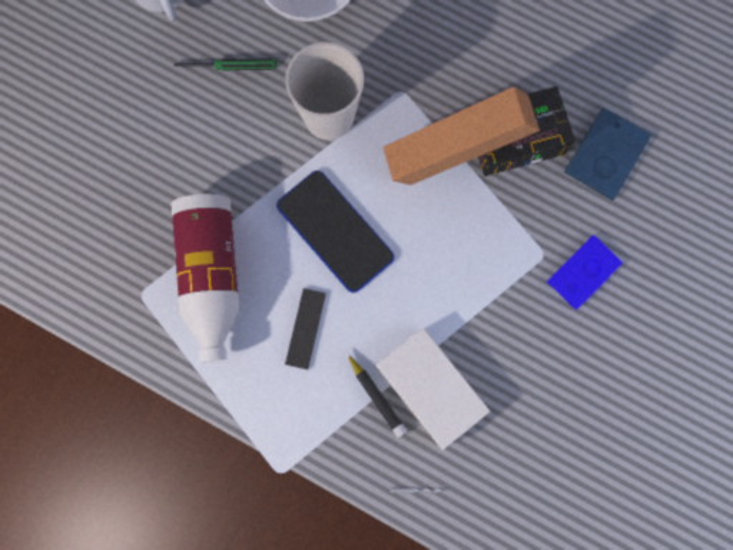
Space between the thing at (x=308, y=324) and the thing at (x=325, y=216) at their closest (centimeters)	2.1 centimetres
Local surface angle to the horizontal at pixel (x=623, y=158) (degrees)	1 deg
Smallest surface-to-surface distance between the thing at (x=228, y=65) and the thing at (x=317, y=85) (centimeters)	5.7 centimetres
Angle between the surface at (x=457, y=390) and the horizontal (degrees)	0 deg
